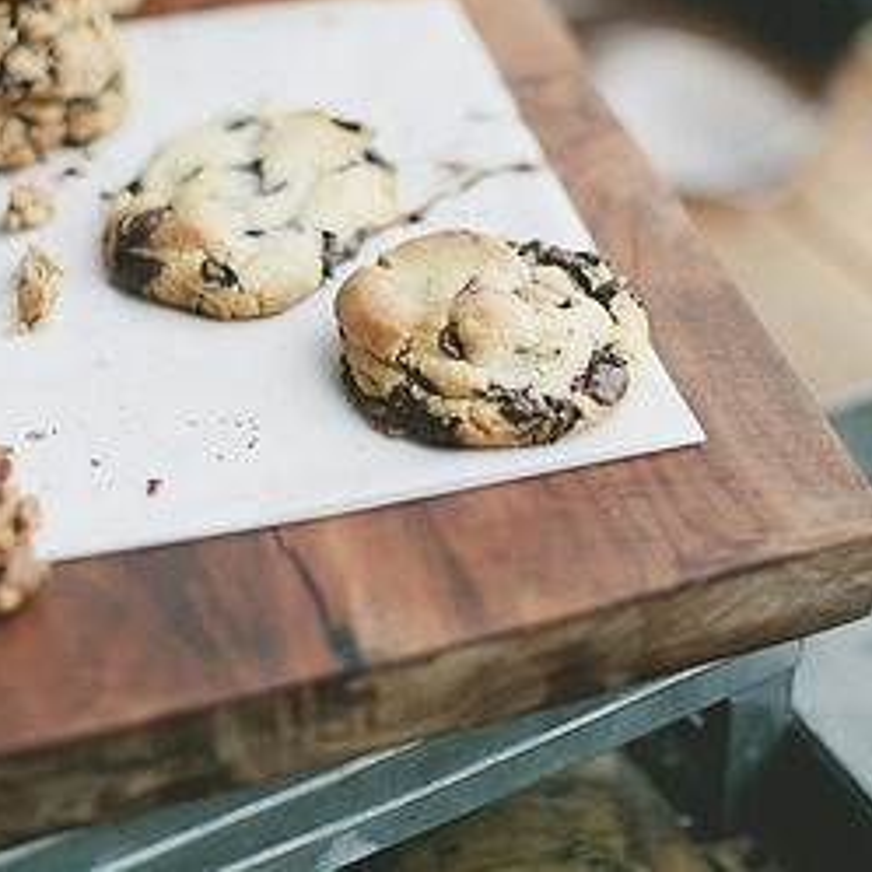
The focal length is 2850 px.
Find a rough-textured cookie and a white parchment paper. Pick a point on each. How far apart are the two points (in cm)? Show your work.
Rough-textured cookie: pixel (488, 337), depth ≈ 76.9 cm
White parchment paper: pixel (190, 376), depth ≈ 79.0 cm
Difference across the image ≈ 8.2 cm
Depth difference = 79.0 - 76.9 = 2.1 cm
Total distance = √(difference across the image² + depth difference²) = √(8.2² + 2.1²) = 8.5 cm
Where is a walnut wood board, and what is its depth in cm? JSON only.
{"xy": [327, 583], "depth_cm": 73.4}
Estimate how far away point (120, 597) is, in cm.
73.0
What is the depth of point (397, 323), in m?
0.771
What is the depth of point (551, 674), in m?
0.738
